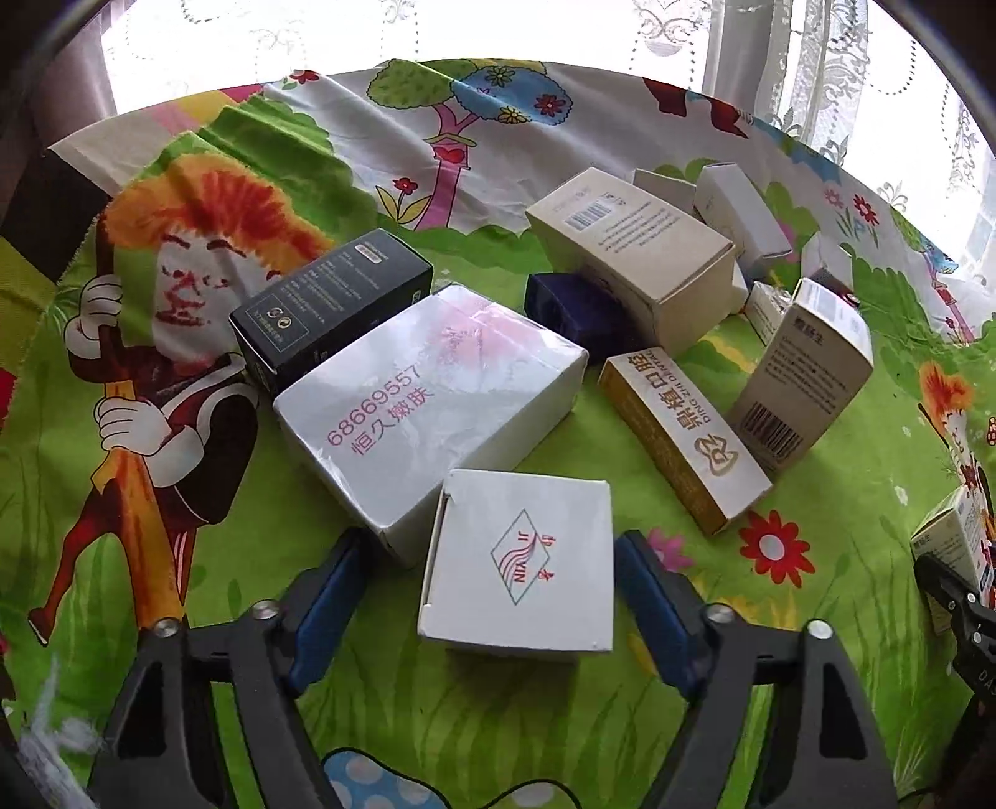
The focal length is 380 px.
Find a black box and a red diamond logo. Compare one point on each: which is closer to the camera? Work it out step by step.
Black box: pixel (330, 312), depth ≈ 13.2 cm
Red diamond logo: pixel (520, 561), depth ≈ 7.7 cm
Compare the depths: 7.7 < 13.2
Closer to the camera: red diamond logo
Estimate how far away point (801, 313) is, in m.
0.10
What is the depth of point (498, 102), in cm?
21.9
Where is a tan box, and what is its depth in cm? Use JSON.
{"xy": [635, 256], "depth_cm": 14.0}
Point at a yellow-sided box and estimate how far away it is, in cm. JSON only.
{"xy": [682, 436], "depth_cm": 12.7}
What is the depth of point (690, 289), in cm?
13.0
